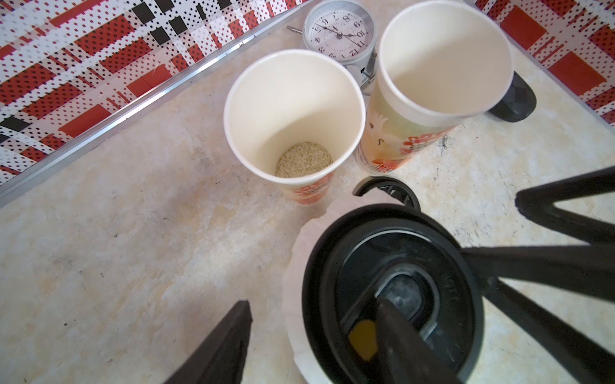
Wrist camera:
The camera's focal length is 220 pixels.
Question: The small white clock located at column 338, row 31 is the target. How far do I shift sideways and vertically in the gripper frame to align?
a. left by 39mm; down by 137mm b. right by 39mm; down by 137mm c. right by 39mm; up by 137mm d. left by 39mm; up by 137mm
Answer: c

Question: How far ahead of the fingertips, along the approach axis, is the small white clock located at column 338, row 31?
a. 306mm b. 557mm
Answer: a

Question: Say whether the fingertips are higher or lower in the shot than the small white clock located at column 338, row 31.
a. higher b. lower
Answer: b

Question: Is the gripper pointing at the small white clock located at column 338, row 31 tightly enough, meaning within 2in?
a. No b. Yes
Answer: a

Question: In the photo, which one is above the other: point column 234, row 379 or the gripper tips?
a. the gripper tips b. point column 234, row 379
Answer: a

